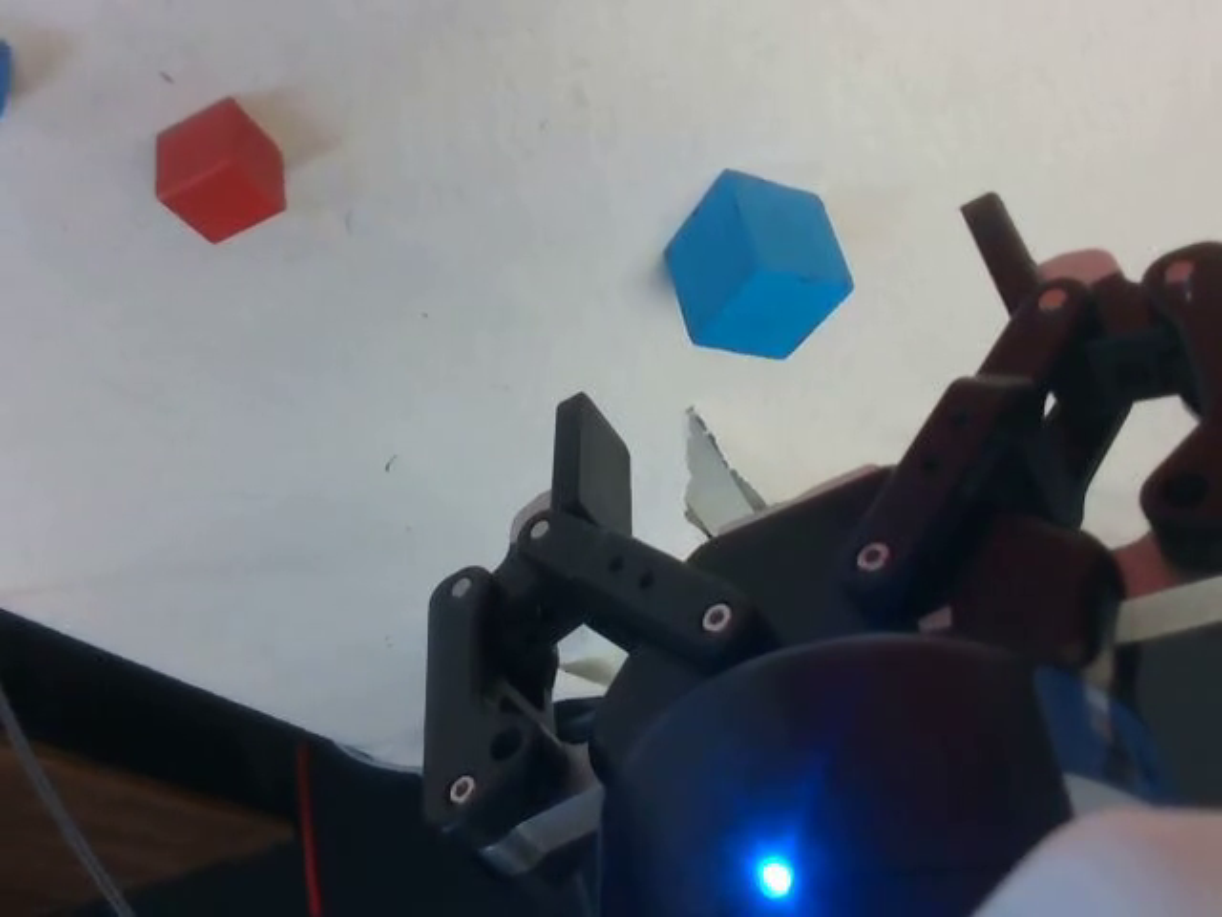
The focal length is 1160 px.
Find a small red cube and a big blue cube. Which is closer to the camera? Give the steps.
Small red cube: pixel (222, 169), depth ≈ 36.8 cm
Big blue cube: pixel (757, 260), depth ≈ 43.3 cm
Comparison: 36.8 < 43.3
Closer: small red cube
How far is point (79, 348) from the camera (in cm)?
46.7
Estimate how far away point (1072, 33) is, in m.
0.434
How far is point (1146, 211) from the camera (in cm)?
53.7
